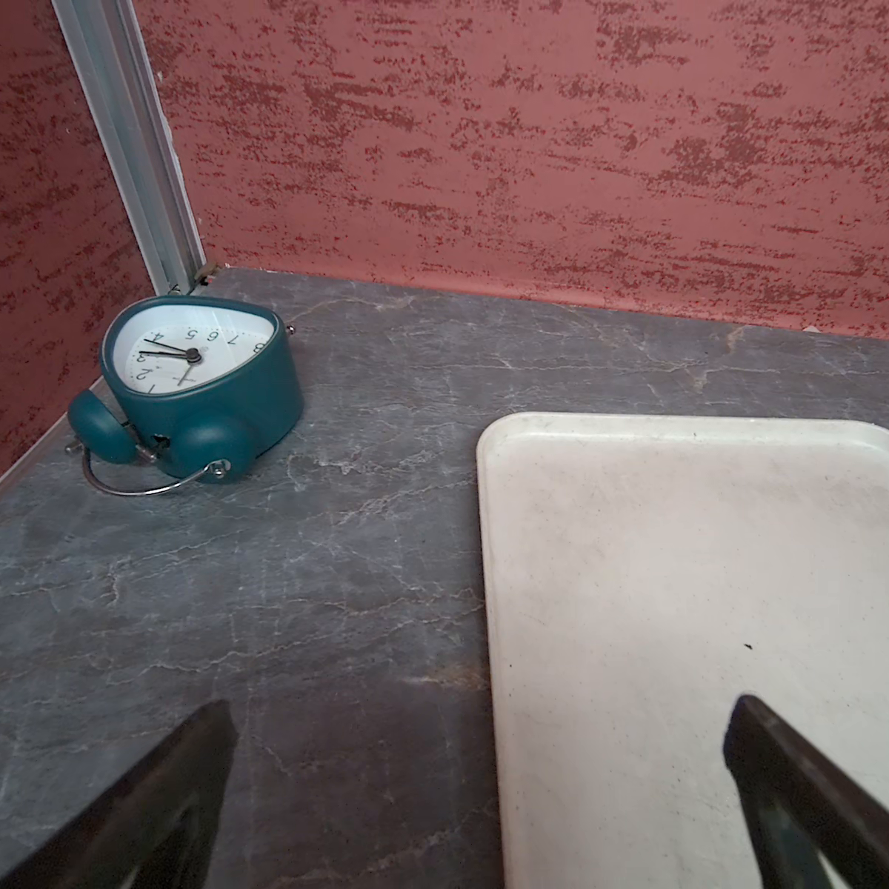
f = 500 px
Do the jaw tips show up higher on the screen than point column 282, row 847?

yep

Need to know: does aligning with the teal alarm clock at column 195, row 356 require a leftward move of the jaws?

yep

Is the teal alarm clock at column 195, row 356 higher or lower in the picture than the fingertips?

higher

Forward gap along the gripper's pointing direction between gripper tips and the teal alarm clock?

approximately 18.4 centimeters

